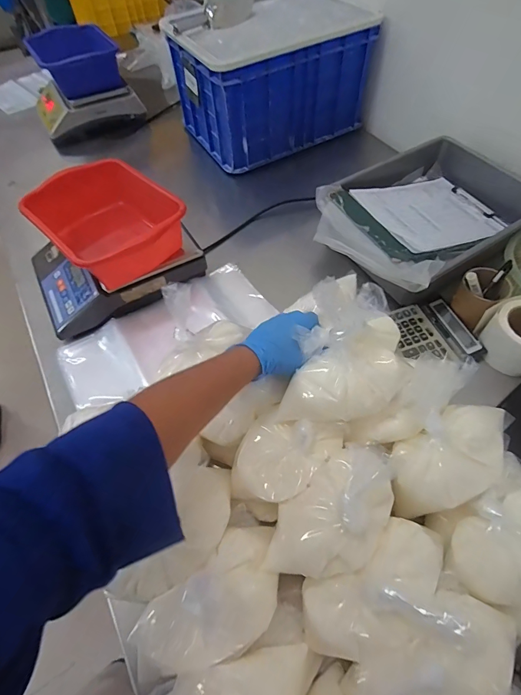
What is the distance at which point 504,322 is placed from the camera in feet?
2.027

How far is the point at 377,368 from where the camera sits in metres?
0.476

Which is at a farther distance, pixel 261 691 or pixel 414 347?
pixel 414 347

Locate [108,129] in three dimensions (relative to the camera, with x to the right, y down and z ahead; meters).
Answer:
(-0.470, -0.673, 1.108)

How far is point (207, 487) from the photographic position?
453mm

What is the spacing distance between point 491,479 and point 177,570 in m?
0.388

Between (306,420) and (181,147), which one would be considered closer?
(306,420)

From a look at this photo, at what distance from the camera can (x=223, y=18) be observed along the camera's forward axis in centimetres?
88.3

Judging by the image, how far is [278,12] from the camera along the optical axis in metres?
0.903

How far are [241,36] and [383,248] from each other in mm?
667

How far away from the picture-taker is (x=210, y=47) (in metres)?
0.838

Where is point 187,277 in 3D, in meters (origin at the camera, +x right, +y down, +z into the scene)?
(-0.148, -0.144, 0.743)

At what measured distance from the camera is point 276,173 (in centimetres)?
105.6

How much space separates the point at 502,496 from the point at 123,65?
1688mm

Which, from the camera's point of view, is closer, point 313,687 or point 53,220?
point 313,687

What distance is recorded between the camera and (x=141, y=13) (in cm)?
160.8

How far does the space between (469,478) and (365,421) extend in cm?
13.9

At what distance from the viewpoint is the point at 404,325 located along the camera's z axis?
706 millimetres

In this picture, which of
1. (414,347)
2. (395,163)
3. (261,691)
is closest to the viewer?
(261,691)

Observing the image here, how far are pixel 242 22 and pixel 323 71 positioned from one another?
0.780 ft

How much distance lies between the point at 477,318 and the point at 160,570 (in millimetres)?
632

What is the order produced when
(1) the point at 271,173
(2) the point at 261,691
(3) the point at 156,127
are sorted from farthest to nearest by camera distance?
(3) the point at 156,127, (1) the point at 271,173, (2) the point at 261,691

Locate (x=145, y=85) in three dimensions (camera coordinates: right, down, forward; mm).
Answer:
(-435, -992, 1344)
